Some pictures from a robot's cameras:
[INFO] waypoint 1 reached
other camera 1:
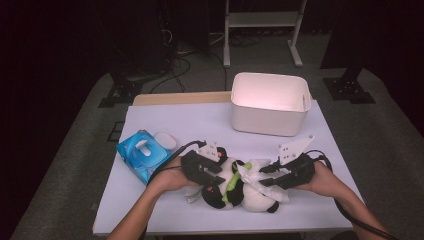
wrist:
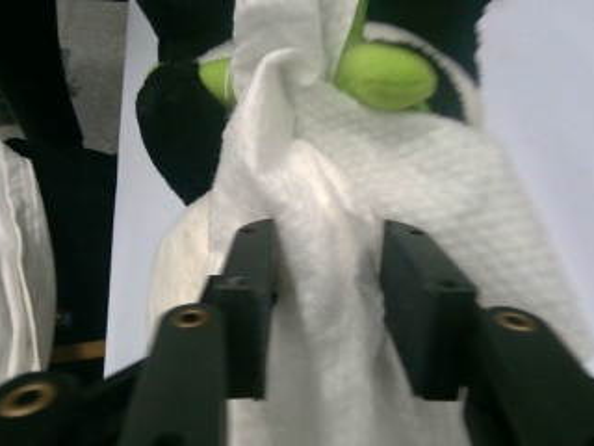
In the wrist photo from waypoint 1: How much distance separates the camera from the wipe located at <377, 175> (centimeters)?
10.9 cm
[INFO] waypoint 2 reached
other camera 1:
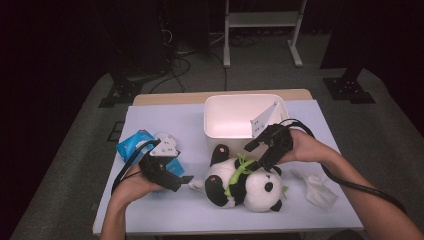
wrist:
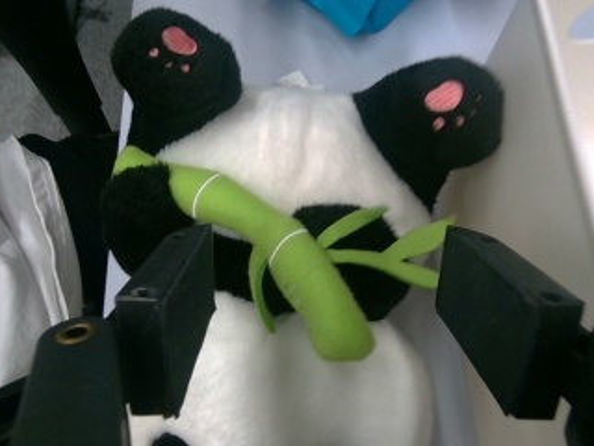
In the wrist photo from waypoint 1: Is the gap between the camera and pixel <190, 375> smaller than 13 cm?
yep
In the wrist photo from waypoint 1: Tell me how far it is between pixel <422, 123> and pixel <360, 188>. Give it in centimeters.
2.3 cm
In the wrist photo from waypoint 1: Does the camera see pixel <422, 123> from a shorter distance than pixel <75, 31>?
yep
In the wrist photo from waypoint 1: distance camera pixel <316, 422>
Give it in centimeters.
9.3 cm
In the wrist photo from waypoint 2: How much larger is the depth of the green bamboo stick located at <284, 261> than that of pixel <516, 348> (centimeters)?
6.2 cm
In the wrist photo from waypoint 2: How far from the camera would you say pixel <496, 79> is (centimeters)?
16.6 cm
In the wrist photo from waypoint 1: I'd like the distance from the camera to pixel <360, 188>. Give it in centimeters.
11.0 cm
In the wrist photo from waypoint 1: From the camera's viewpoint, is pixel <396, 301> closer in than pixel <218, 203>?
yep
